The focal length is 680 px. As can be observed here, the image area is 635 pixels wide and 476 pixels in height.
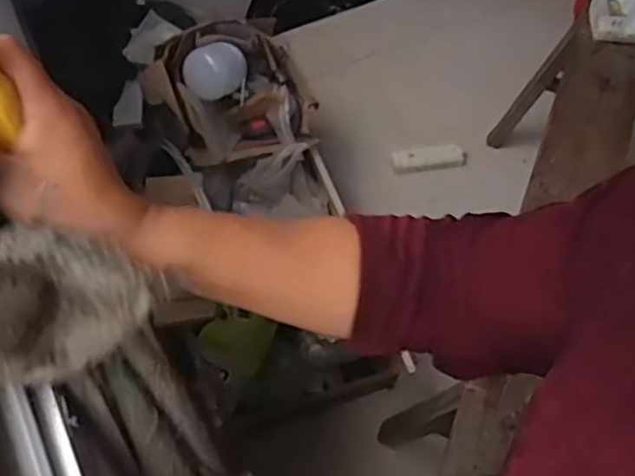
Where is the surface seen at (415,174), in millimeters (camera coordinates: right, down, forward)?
(244, -158, 1688)

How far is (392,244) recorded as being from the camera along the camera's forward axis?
1.358 feet

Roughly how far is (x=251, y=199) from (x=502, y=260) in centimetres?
95.3

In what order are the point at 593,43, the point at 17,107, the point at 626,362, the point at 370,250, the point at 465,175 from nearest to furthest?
the point at 626,362, the point at 17,107, the point at 370,250, the point at 593,43, the point at 465,175

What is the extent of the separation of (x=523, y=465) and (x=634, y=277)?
9.5 centimetres

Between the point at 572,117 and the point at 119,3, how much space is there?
0.975 metres

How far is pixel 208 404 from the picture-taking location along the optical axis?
1156mm

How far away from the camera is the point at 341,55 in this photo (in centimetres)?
199.9

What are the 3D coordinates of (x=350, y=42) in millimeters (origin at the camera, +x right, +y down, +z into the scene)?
(100, -574, 2002)

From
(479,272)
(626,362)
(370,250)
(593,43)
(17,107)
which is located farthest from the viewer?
(593,43)

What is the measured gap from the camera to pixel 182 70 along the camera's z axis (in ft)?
4.103

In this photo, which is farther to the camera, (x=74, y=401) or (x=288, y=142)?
(x=288, y=142)

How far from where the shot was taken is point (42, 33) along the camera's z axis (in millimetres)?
1342

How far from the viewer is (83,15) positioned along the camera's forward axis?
136.1 centimetres

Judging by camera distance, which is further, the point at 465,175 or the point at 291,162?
the point at 465,175

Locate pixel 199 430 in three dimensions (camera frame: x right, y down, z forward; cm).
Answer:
(-7.5, 12.2, 44.0)

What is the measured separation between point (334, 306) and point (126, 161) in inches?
37.95

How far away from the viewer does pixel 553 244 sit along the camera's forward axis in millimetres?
331

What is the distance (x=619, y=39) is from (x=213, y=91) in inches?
30.47

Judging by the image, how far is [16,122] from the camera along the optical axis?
334 mm

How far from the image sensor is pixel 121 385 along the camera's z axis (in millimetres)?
398

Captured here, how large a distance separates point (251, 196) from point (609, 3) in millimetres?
746

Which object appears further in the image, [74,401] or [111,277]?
[74,401]
